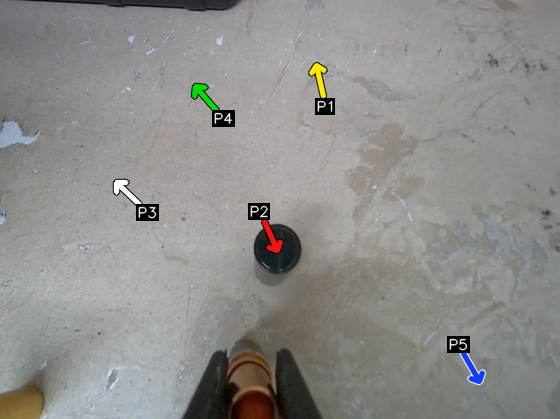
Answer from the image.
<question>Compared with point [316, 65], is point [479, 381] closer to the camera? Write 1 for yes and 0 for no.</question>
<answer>1</answer>
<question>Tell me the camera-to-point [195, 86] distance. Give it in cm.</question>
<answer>19.3</answer>
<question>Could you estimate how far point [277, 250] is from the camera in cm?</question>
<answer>11.0</answer>
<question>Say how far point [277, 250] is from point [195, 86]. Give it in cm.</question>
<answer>14.4</answer>
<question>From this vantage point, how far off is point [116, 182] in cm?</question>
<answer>16.3</answer>
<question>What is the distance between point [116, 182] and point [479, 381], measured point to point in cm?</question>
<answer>22.8</answer>
